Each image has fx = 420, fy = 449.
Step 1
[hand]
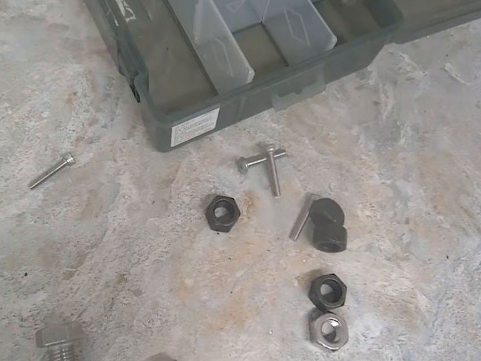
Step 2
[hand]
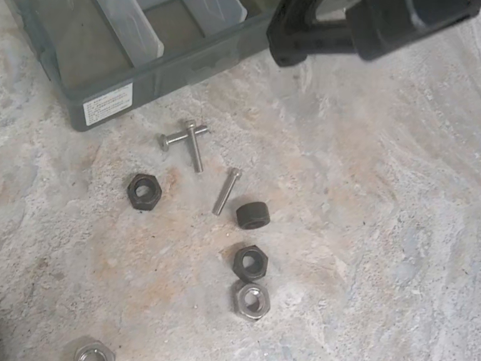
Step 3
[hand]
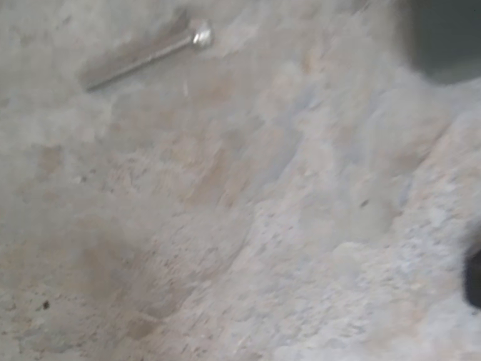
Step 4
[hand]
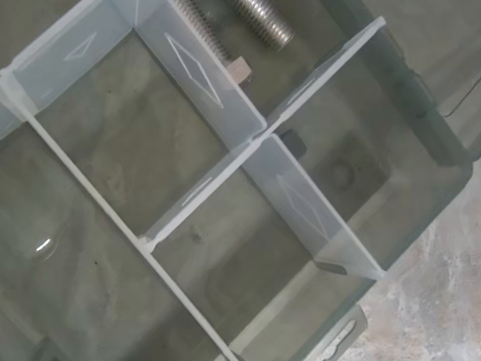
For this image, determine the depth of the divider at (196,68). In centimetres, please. 17.1 cm
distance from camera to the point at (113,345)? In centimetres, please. 18.5 cm
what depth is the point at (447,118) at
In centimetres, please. 25.1 cm
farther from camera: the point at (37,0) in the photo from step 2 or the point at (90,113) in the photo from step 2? The point at (37,0) in the photo from step 2
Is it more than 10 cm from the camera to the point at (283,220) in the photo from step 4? Yes
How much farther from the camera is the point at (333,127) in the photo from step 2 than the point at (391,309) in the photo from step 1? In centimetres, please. 5.8 cm
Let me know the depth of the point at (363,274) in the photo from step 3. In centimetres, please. 12.3 cm
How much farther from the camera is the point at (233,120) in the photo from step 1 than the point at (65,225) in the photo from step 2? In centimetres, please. 4.4 cm
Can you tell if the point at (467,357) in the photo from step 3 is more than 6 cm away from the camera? Yes
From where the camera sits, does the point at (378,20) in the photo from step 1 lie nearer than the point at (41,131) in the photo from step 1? No
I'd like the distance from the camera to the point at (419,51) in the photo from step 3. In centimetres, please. 12.3 cm
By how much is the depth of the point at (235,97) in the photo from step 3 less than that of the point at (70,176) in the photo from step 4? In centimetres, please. 7.0 cm
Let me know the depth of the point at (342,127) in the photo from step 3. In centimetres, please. 12.0 cm
